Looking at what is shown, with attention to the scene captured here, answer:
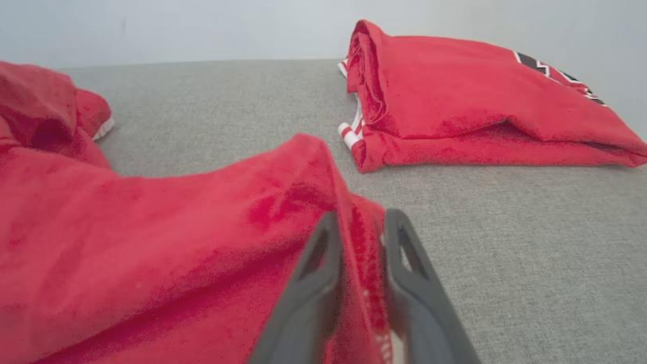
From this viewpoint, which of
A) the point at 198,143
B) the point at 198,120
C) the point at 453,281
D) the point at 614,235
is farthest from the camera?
the point at 198,120

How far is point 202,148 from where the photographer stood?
25.8cm

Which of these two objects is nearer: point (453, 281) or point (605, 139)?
point (453, 281)

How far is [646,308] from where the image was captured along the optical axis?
0.161 metres

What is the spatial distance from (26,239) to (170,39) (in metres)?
0.443

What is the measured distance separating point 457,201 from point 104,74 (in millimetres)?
324

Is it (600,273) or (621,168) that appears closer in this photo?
(600,273)

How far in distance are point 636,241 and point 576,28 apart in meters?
0.482

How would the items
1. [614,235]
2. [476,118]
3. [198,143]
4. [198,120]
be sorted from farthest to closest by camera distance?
[198,120], [198,143], [476,118], [614,235]

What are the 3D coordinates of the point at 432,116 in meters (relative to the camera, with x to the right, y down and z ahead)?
(0.068, -0.042, 0.240)

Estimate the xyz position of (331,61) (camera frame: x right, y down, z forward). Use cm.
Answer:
(0.9, -11.9, 39.6)

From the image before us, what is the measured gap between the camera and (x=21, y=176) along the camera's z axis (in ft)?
0.566

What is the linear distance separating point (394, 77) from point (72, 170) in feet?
0.608

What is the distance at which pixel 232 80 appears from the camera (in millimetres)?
352

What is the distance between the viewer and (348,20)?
533 mm

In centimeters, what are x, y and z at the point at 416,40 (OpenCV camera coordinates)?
(8.0, -12.1, 33.1)

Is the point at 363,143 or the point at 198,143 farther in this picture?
the point at 198,143

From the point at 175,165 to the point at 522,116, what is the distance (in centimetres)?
21.7

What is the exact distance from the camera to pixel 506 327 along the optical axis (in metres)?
0.157

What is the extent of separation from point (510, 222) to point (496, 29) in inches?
17.37

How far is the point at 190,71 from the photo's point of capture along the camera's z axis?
368 mm

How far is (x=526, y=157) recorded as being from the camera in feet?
0.792

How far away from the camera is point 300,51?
55.5 centimetres
